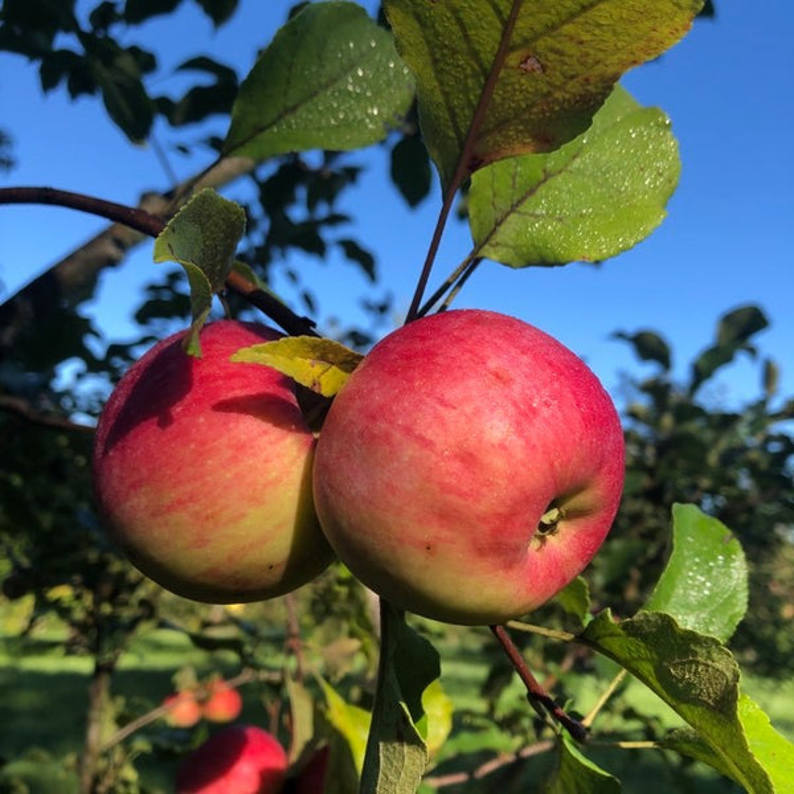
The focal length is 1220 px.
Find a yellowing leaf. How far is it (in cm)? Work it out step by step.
Position in the image: (306, 361)
Edges: (237, 351), (355, 368)
Size in pixels = √((355 - 237)² + (368 - 351)²) = 119 px
Physical size ≈ 2.8 cm
Depth = focal length × physical size / size in pixels = 1220 × 2.8 / 119 = 28.7 cm
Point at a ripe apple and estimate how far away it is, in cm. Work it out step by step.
Position in the image: (470, 469)
Edges: (388, 598), (549, 336)
Size in pixels = √((549 - 388)² + (598 - 336)²) = 308 px
Physical size ≈ 6.9 cm
Depth = focal length × physical size / size in pixels = 1220 × 6.9 / 308 = 27.3 cm
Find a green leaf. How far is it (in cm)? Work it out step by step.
Position in the image: (577, 192)
Edges: (477, 242), (675, 142)
Size in pixels = √((675 - 477)² + (242 - 142)²) = 222 px
Physical size ≈ 6.0 cm
Depth = focal length × physical size / size in pixels = 1220 × 6.0 / 222 = 33.0 cm
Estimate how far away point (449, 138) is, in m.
0.303
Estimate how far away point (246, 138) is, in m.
0.384
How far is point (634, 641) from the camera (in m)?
0.277
